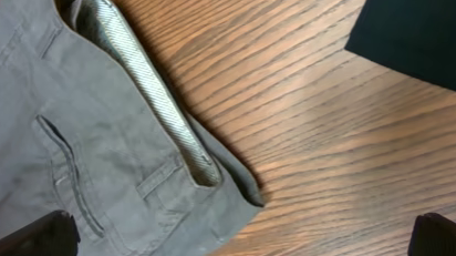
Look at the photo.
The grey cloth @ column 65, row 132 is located 28.9 centimetres from the end effector's fingertips.
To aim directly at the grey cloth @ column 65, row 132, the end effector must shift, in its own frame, down.
